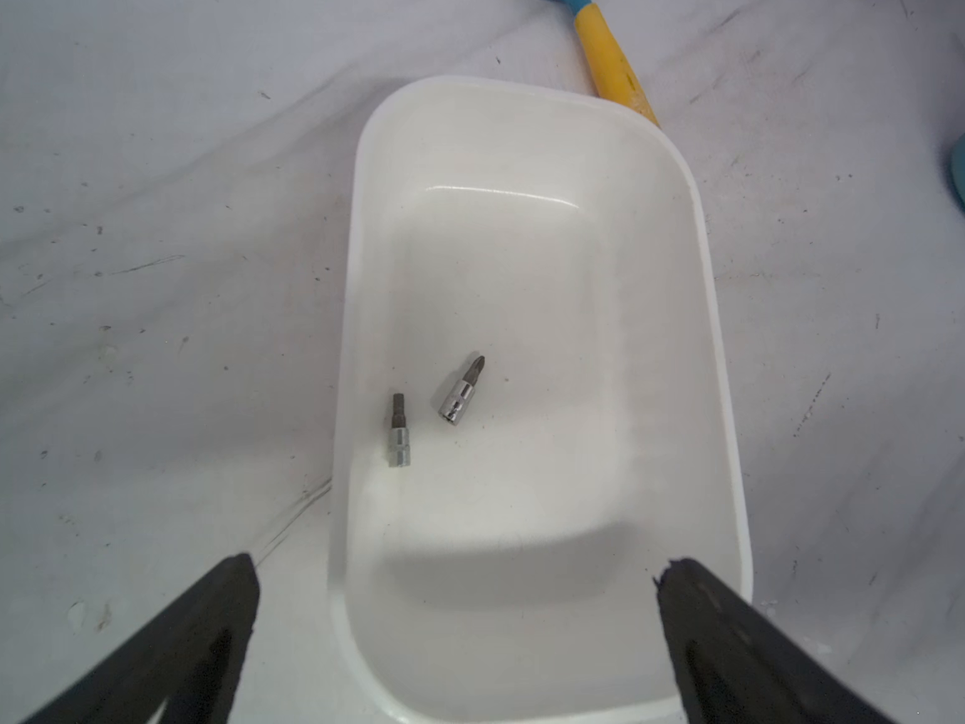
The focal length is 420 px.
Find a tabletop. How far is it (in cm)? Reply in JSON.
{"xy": [99, 298], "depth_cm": 20.7}
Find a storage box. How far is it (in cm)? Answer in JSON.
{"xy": [673, 365], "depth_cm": 21.3}
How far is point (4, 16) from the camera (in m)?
0.229
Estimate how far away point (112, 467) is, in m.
0.192
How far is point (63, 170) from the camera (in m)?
0.217
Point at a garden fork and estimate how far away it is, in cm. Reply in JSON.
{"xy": [616, 56], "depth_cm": 27.6}
